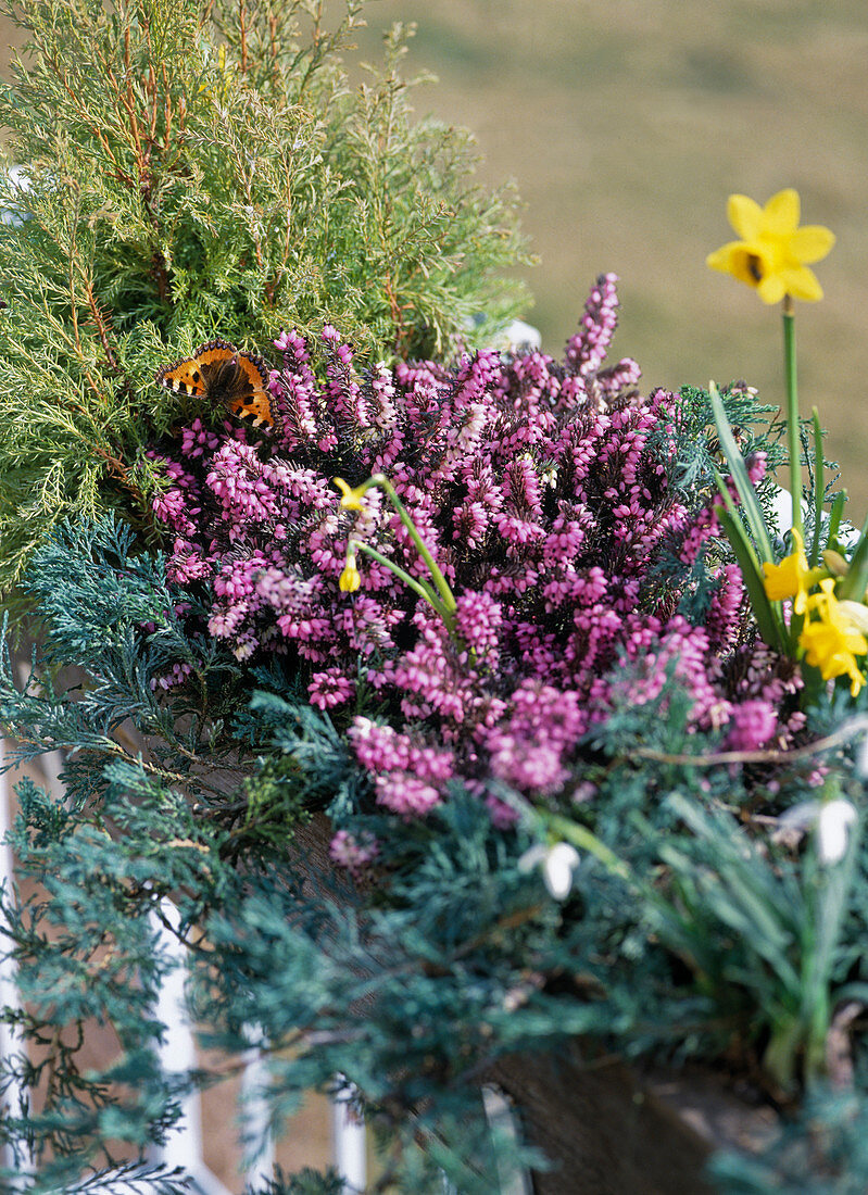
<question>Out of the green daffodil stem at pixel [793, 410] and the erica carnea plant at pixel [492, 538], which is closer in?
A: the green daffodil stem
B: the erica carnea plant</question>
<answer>A: the green daffodil stem</answer>
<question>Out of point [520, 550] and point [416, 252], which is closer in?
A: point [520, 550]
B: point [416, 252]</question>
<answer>A: point [520, 550]</answer>
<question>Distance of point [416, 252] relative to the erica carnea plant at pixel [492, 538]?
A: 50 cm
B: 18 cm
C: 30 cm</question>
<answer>B: 18 cm</answer>
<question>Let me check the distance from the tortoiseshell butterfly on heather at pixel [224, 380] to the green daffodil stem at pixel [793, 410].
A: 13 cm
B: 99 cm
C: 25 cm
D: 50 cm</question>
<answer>C: 25 cm</answer>
